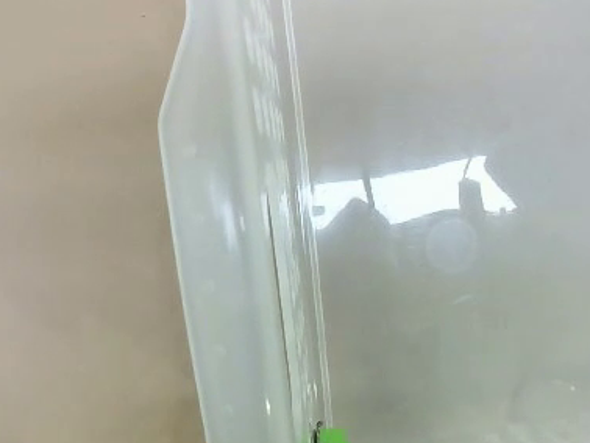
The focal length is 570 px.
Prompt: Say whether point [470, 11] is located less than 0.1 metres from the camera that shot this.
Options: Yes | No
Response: No

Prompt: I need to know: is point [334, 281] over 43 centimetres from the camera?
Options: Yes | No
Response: No

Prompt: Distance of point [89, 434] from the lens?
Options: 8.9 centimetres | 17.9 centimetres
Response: 17.9 centimetres

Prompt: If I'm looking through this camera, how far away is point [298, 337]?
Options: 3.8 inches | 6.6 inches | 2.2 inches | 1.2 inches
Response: 6.6 inches

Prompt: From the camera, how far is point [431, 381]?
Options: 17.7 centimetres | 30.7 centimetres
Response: 17.7 centimetres

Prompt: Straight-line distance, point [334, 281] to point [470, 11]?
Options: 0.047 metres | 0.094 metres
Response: 0.094 metres

